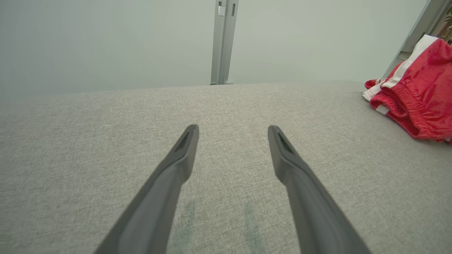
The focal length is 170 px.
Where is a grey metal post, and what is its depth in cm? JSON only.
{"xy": [222, 42], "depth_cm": 60.5}
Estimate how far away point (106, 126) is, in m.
0.204
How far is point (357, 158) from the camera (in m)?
0.208
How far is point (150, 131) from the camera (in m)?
0.205
